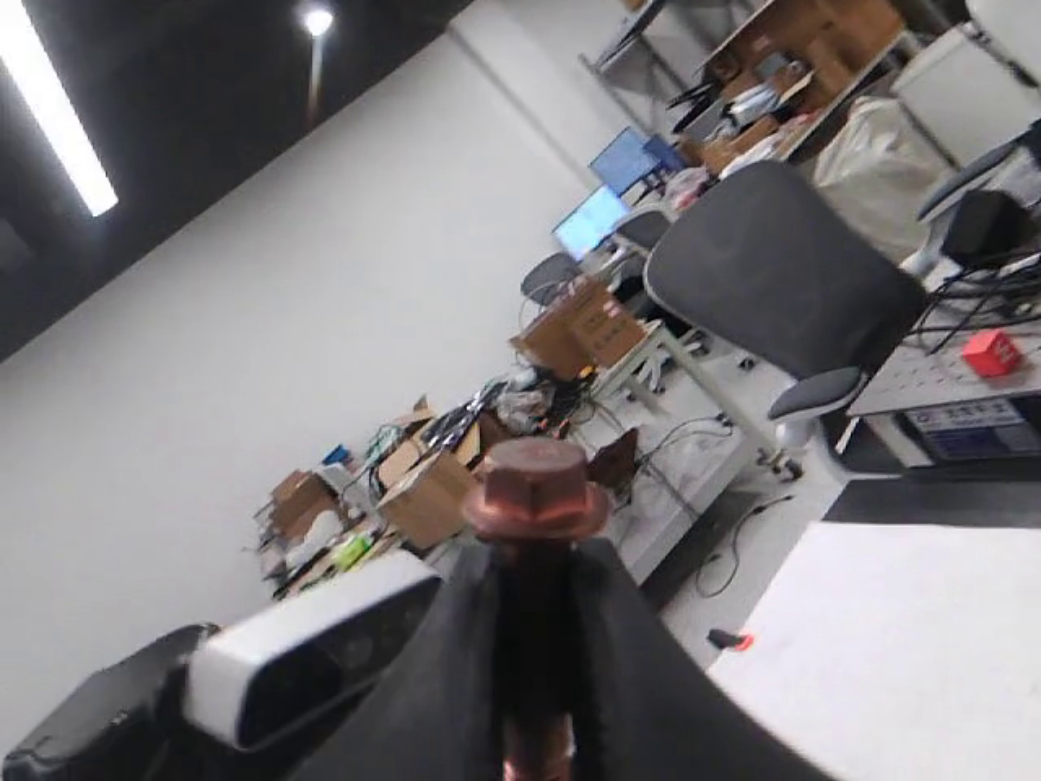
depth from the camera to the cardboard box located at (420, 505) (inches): 77
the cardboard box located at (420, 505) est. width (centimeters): 22
